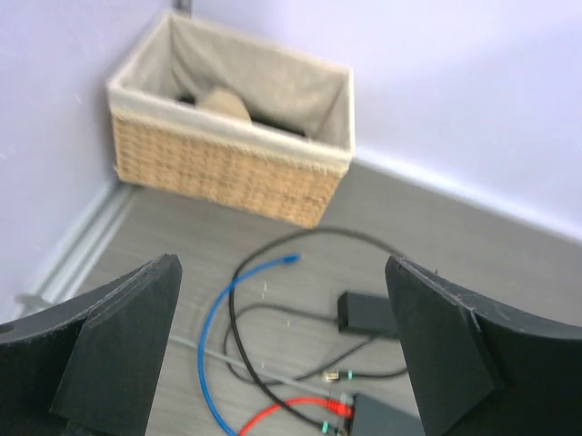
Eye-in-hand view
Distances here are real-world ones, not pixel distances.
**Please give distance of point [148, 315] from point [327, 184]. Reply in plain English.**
Looks like 458 millimetres.

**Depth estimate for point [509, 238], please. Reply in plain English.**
The depth is 778 millimetres.

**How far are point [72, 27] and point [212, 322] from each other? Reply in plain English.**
~398 millimetres

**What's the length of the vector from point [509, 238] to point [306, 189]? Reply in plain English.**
Straight line: 510 millimetres.

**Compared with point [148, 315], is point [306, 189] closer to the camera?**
no

